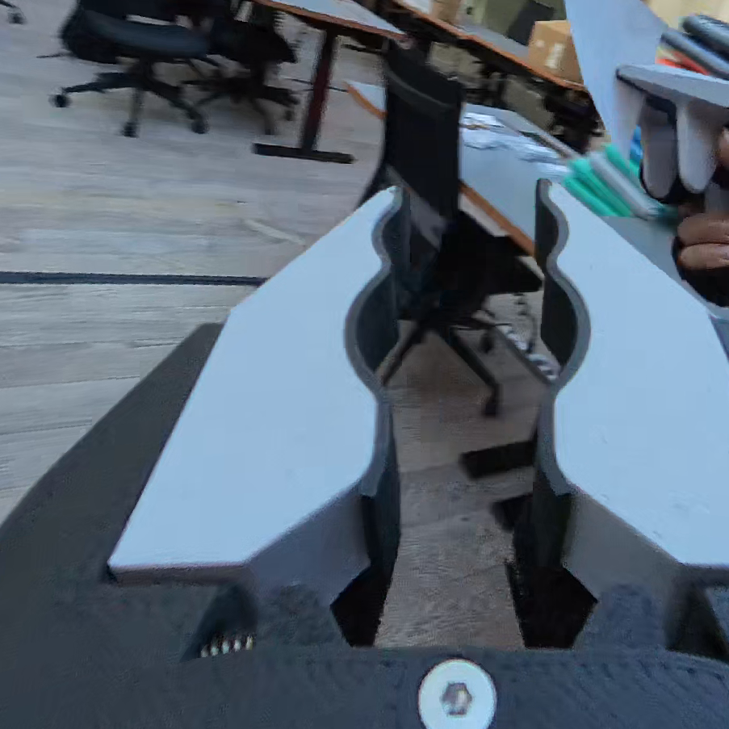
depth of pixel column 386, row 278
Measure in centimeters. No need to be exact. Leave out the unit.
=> 10
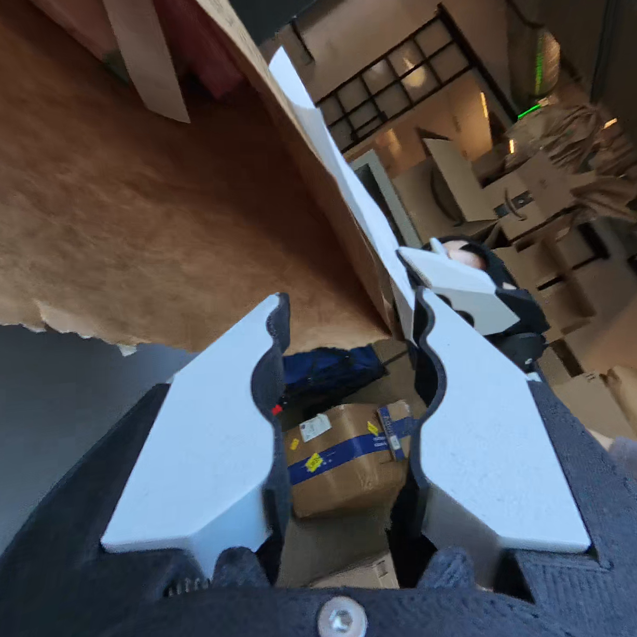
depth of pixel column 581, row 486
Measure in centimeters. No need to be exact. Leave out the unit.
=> 7
